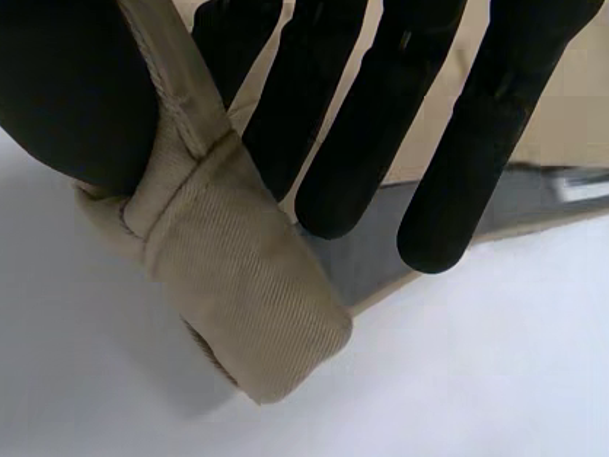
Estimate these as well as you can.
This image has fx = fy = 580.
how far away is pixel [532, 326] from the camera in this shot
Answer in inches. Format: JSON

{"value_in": 10.7}

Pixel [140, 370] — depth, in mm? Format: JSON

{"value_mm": 167}

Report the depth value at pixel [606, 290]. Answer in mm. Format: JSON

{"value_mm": 317}

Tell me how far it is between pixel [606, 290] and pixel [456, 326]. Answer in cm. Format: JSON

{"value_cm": 12.1}

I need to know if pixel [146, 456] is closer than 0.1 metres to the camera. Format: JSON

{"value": false}

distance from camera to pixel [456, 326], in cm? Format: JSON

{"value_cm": 24.5}

